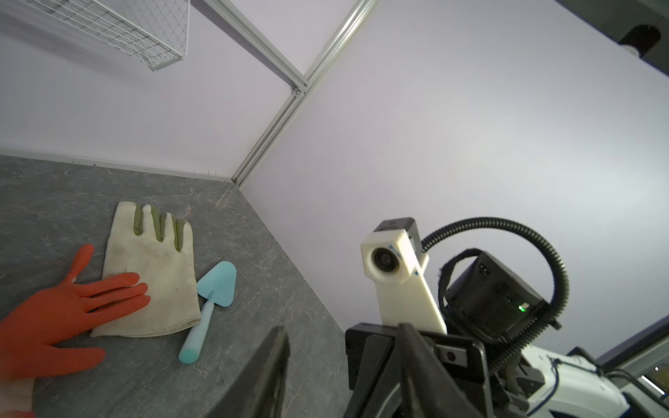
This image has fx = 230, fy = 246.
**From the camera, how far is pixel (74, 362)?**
255mm.

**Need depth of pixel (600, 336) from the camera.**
520mm.

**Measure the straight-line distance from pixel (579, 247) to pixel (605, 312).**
141mm.

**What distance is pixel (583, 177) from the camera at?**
532mm.

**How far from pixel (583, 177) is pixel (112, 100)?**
1003mm.

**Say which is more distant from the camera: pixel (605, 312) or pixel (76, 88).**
Pixel (605, 312).

